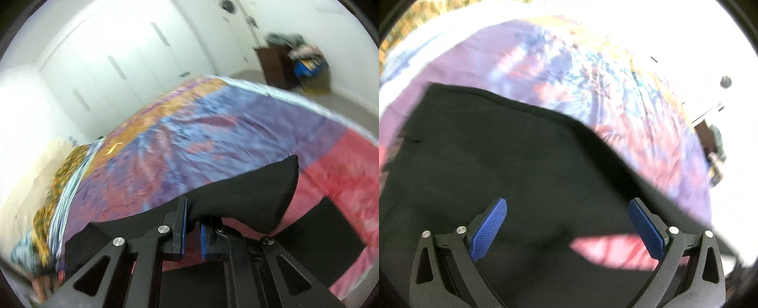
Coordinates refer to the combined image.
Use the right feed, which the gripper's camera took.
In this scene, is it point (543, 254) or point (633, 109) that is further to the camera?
point (633, 109)

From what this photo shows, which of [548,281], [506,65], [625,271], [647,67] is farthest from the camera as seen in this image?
[647,67]

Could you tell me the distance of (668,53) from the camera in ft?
4.237

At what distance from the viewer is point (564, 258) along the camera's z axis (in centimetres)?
16.1

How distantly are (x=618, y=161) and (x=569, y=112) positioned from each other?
13.3cm

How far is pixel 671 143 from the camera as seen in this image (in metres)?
0.431

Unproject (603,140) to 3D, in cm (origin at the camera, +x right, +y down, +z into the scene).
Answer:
(6.8, -3.1, 26.8)

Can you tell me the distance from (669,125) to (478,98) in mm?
633

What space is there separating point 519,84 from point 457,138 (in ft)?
0.528

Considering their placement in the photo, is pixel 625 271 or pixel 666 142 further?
pixel 666 142

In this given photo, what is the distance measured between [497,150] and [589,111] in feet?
0.689

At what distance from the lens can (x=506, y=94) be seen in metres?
0.233

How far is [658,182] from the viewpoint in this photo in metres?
0.319

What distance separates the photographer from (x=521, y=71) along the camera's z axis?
271 millimetres

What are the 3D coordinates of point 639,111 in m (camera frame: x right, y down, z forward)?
(0.229, -0.145, 0.409)

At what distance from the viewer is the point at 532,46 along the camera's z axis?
328 mm

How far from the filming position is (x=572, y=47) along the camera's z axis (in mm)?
429

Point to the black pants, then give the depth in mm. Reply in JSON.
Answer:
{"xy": [502, 161], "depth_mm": 178}
